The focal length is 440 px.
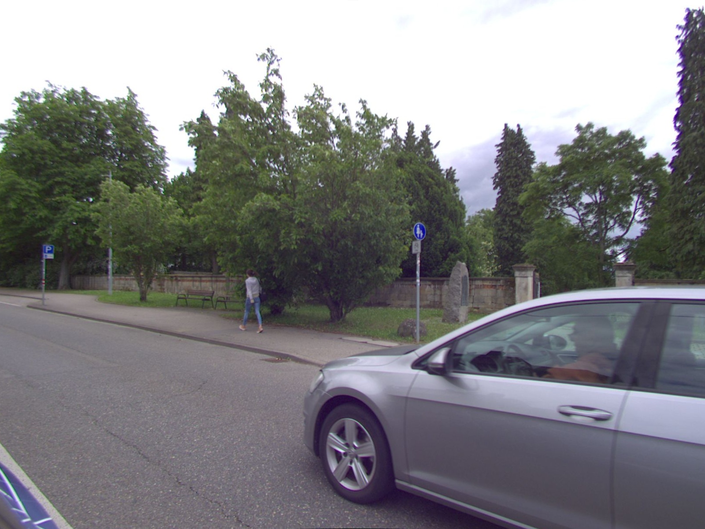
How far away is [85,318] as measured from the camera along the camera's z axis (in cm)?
1836

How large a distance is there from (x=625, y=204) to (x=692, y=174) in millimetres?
7387

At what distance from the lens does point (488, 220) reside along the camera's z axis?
217 ft

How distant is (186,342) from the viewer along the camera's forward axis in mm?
11750

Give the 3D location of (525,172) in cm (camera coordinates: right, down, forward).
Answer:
(2088, -1088, 5303)

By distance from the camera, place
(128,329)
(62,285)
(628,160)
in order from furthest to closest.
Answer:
1. (62,285)
2. (628,160)
3. (128,329)

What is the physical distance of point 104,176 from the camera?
119 ft

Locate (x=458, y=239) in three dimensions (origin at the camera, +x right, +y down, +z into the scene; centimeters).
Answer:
(473, -108, 1962)

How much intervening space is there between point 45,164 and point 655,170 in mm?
49057

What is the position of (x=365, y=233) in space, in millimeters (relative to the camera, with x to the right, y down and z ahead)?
(371, -827, 12064)

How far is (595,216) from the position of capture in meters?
41.9

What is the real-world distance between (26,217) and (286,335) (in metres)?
32.0

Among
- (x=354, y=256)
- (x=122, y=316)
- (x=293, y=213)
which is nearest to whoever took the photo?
(x=293, y=213)

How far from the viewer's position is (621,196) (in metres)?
34.6

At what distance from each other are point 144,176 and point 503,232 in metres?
38.3

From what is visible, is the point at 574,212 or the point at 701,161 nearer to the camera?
the point at 701,161

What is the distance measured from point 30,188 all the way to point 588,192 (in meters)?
44.4

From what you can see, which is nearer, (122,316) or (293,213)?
(293,213)

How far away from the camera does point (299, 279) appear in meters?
13.0

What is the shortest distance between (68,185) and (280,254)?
3235 centimetres

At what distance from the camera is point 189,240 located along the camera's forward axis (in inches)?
879

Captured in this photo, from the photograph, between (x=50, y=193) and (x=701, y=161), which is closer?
(x=701, y=161)

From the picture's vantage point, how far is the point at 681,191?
28620 millimetres
